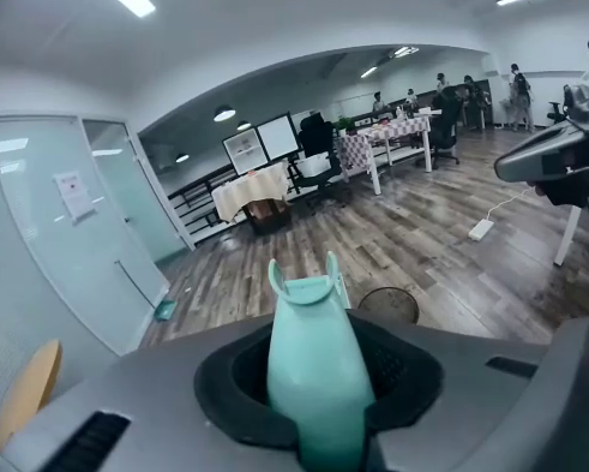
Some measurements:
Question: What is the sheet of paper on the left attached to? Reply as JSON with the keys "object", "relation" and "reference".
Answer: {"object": "sheet of paper", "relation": "on", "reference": "frosted glass panel"}

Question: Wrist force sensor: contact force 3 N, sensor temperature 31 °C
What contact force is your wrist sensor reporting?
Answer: My wrist sensor is reporting a contact force of 3 N.

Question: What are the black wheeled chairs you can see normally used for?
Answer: Sitting at a desk

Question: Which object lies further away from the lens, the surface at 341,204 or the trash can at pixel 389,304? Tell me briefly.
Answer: The surface at 341,204, I'd say.

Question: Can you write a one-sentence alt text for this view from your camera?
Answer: A tilted wide-angle view of a bright office-like room with a wood-look floor, cloth-covered tables, black chairs and people in the background.

